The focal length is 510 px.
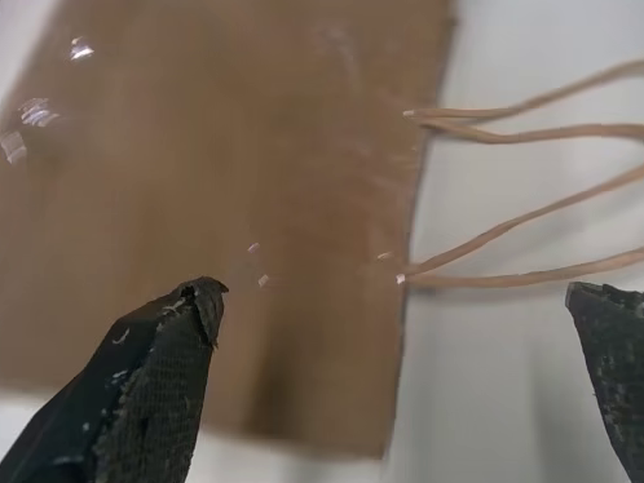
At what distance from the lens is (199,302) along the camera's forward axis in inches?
3.60

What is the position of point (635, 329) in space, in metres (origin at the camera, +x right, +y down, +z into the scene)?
(0.049, 0.014, 0.076)

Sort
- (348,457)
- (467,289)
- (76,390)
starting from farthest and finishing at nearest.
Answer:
(467,289)
(348,457)
(76,390)

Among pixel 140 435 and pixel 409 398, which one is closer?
pixel 140 435

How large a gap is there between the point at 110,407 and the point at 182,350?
20 millimetres

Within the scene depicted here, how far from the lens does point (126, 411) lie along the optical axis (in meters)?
0.064

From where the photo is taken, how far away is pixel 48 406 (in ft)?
0.216

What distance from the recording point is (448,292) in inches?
6.69

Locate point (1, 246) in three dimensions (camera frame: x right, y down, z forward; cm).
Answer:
(-6.9, 0.1, 11.3)

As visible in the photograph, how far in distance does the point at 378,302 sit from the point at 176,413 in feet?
0.295

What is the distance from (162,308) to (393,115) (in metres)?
0.126

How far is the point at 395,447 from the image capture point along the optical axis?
150 millimetres

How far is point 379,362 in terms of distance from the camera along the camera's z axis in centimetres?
14.9

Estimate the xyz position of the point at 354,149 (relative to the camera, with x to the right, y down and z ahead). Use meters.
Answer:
(0.012, -0.032, 0.178)

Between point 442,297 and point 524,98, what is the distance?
3.34 inches

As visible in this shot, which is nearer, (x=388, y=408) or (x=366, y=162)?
(x=388, y=408)

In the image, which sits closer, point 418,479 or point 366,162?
point 418,479

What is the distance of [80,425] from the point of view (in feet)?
0.202

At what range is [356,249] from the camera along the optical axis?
6.44 inches

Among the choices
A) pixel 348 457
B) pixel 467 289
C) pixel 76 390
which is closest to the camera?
pixel 76 390

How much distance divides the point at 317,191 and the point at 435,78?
2.78 inches

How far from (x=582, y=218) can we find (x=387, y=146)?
6.9cm

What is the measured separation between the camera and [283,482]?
0.498ft
